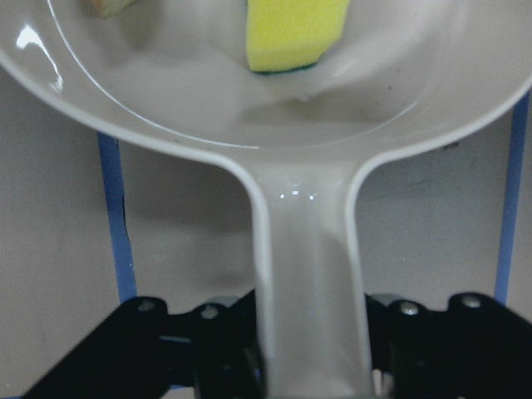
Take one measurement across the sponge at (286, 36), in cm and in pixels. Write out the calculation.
True span ≈ 4.4 cm
Edge pixels: (245, 36), (340, 36)
Span in the image = 340 − 245 = 95 px
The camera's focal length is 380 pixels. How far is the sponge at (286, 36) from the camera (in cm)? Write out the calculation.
Distance from the camera = focal length × true span ÷ span in the image = 380 × 4.4 ÷ 95 = 17.6 cm
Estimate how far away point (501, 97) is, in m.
0.147
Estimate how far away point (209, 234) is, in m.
0.215
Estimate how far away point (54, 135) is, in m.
0.197
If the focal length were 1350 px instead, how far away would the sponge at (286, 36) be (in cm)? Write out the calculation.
Distance from the camera = focal length × true span ÷ span in the image = 1350 × 4.4 ÷ 95 = 62.5 cm
